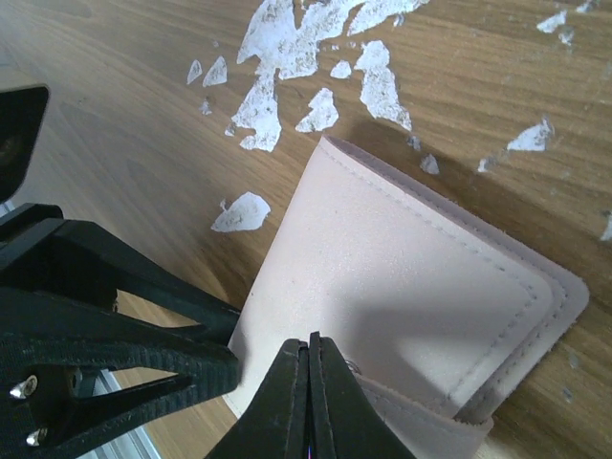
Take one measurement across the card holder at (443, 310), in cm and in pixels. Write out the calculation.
Actual size: about 8.0 cm
Opposite edges: (263, 261), (504, 398)
Apparent size = sqrt((504 - 263)^2 + (398 - 261)^2) = 277 px
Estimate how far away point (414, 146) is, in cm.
10.7
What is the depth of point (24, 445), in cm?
11.6
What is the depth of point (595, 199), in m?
0.081
